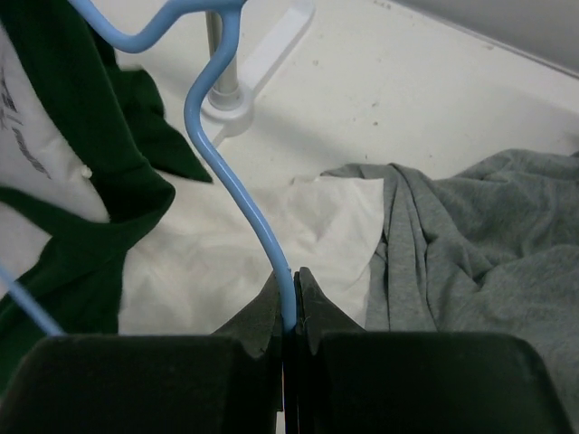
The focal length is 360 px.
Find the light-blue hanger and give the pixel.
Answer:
(239,200)

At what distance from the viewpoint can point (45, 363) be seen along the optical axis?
0.106 ft

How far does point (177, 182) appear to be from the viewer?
304 mm

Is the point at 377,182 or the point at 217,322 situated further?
the point at 377,182

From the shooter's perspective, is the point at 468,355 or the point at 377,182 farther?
the point at 377,182

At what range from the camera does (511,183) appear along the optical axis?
338 mm

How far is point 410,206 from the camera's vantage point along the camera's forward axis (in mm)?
324

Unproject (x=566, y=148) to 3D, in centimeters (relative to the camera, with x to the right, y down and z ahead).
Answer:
(31.9, -8.3, 41.1)

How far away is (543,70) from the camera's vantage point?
0.46 meters

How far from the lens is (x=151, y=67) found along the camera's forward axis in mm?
402

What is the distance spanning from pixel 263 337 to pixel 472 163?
0.38 m

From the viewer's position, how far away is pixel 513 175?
0.35 meters

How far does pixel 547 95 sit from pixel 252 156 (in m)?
0.38

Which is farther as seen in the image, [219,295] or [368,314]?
[368,314]

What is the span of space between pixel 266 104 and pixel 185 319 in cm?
24.7

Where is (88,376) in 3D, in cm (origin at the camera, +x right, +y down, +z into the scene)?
(-1.8, 1.4, 3.2)

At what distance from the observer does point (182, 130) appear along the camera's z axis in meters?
0.37

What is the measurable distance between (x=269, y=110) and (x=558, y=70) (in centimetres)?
40.7
